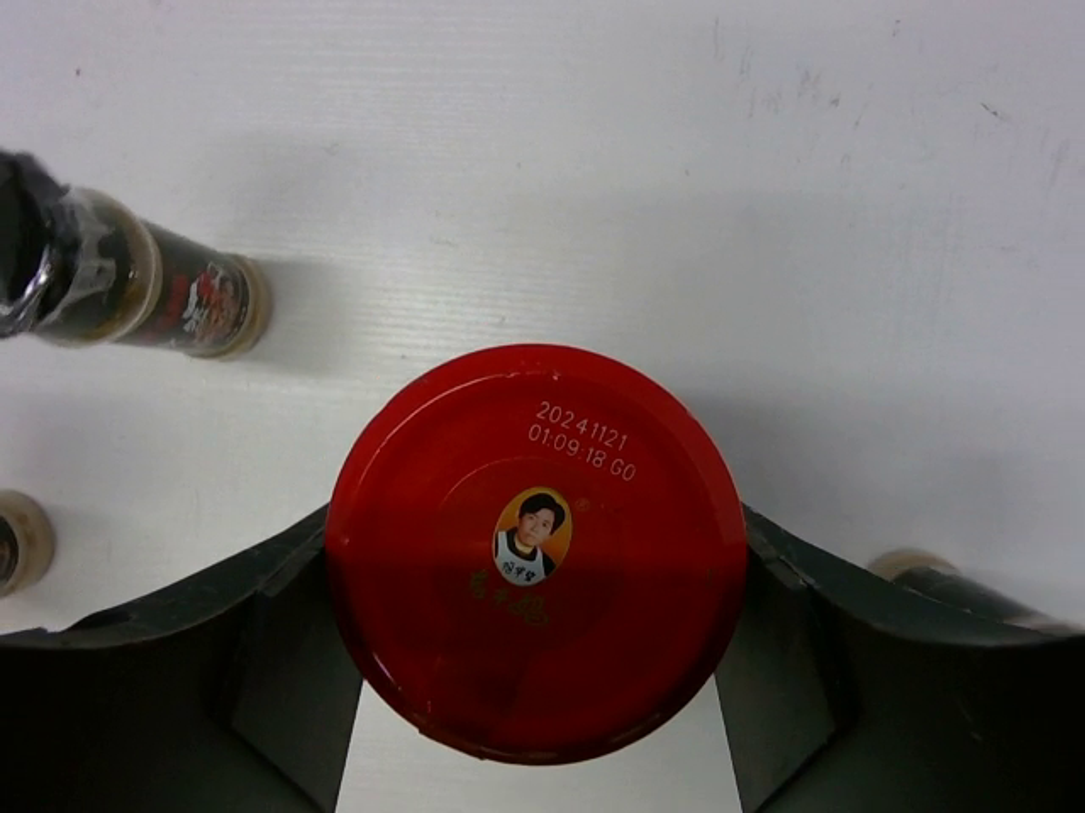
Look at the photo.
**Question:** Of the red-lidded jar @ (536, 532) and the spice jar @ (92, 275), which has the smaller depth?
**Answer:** Closer: the red-lidded jar

